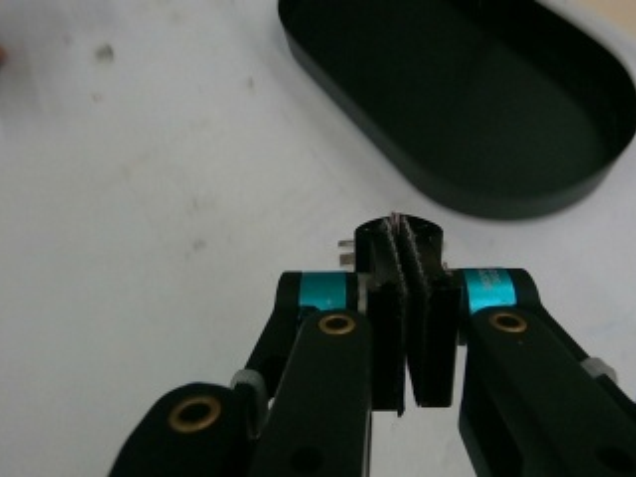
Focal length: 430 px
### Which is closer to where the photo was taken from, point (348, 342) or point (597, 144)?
Point (348, 342)

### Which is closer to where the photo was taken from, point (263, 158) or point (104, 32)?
Point (263, 158)

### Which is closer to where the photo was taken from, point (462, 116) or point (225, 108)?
Point (462, 116)

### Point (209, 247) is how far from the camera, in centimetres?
29.0 cm

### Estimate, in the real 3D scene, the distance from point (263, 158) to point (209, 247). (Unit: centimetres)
7.5 cm

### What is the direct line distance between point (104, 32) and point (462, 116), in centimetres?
34.4 cm

